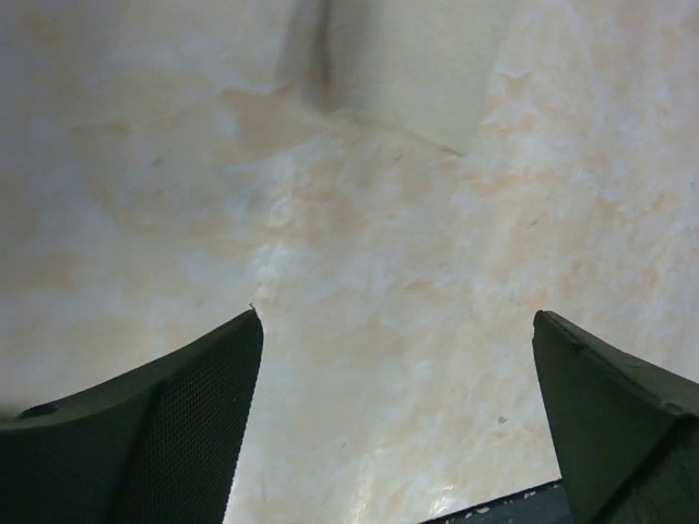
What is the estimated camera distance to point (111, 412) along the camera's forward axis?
0.250 feet

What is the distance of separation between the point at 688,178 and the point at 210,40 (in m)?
0.417

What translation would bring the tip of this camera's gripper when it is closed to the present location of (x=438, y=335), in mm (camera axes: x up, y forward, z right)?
(-26, 141, 40)

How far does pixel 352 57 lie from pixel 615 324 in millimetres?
356

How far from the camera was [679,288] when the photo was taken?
1.484 ft

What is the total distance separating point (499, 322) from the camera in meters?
0.316

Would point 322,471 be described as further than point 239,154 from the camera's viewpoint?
Yes

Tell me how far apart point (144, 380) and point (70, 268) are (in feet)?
0.356

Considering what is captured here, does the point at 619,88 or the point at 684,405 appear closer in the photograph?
the point at 684,405

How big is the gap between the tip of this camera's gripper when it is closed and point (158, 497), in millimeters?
81

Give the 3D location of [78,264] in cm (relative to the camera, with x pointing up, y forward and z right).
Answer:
(-0.1, 18.1, -9.8)

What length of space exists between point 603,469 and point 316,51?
0.182 metres

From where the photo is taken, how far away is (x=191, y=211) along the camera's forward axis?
195mm

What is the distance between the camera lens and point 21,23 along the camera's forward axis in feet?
0.505

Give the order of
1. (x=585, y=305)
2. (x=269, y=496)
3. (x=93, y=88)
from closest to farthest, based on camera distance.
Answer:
1. (x=93, y=88)
2. (x=269, y=496)
3. (x=585, y=305)

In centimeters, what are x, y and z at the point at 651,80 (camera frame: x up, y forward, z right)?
(13.4, 32.3, 22.1)

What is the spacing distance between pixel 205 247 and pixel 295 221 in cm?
4.0

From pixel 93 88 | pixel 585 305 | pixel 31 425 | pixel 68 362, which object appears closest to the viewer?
pixel 31 425

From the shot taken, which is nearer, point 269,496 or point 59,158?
point 59,158

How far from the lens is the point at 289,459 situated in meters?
0.260

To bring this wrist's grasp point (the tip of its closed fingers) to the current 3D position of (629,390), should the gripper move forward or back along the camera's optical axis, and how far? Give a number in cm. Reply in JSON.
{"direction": "back", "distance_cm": 6.7}

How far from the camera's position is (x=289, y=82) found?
0.198 metres

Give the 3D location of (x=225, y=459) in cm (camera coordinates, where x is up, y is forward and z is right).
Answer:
(-4.9, 12.0, -3.0)

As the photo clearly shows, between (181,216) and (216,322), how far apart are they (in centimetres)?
5.0

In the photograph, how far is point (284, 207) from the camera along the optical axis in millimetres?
214

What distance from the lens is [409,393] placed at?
0.292 m

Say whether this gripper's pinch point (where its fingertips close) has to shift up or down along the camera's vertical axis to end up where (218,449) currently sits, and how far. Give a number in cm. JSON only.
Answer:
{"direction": "down", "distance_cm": 2.6}
